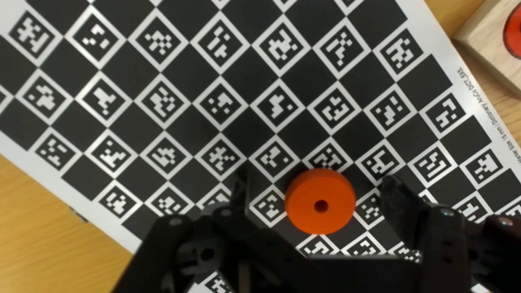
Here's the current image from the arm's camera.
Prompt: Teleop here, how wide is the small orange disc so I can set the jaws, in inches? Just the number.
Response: 1.4

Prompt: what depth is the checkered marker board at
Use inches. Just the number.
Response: 5.8

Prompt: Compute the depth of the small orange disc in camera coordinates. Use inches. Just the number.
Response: 6.0

